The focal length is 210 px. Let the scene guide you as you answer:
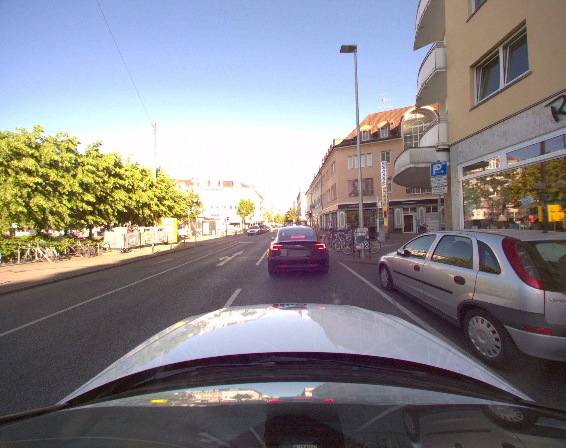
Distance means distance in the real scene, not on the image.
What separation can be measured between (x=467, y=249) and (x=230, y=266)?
6811 millimetres

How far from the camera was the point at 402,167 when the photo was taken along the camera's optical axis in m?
9.23

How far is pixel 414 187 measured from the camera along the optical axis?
14.1m

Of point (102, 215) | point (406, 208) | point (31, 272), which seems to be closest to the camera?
point (31, 272)

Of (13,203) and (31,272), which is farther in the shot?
(13,203)

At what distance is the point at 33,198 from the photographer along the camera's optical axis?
34.2 ft

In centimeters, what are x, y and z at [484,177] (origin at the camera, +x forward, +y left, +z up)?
(820, -766, 173)

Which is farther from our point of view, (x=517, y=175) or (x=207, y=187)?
(x=207, y=187)

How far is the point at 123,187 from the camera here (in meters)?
15.4

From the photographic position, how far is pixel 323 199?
38.8 metres

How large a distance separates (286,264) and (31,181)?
12.7 m

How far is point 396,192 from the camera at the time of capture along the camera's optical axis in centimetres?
2493

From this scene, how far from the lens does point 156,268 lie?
27.2 ft

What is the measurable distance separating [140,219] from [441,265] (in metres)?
20.2

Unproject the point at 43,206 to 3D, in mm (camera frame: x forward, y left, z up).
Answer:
(10501, 12095, 788)

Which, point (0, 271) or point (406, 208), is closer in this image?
point (0, 271)

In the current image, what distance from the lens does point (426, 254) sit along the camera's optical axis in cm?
336

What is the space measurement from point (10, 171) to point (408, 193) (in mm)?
30870

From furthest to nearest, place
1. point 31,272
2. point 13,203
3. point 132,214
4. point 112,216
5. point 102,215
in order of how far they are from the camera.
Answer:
point 132,214
point 112,216
point 102,215
point 13,203
point 31,272

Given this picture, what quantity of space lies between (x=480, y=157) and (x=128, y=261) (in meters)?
15.5

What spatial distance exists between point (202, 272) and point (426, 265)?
6.25m

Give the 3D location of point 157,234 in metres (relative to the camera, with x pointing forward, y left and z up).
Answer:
(17.47, 10.68, -0.99)

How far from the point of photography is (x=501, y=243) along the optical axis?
2.32 metres
